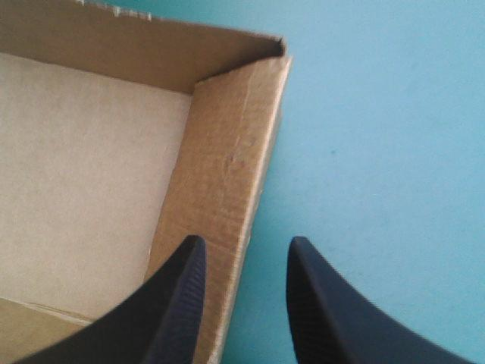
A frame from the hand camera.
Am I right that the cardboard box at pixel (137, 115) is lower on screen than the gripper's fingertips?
No

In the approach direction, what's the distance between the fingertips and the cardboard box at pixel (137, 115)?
0.171 metres

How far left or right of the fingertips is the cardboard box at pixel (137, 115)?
Left 0.079 metres

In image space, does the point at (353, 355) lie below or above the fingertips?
Below

